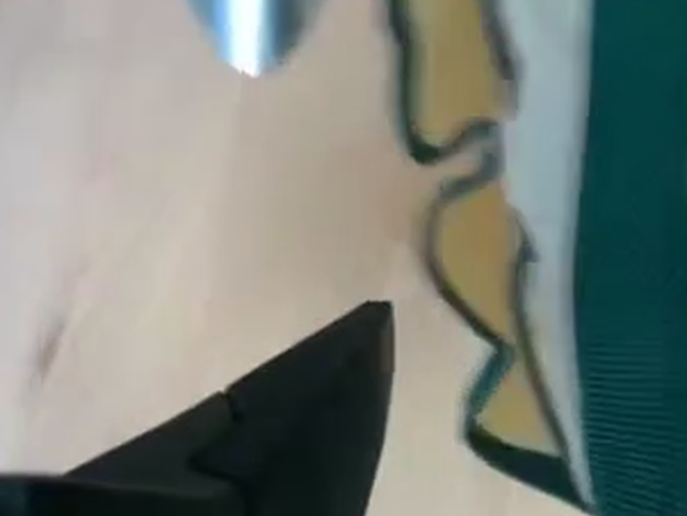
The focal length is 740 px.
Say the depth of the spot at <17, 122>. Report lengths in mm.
227 millimetres
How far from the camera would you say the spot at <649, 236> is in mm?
103 millimetres
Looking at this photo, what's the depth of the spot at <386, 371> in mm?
103 millimetres
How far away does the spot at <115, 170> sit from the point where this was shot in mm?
229 millimetres
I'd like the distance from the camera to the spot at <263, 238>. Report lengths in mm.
232 millimetres
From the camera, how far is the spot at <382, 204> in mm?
230 millimetres
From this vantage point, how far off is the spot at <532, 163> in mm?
111 millimetres
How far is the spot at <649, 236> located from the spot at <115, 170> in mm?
169 millimetres
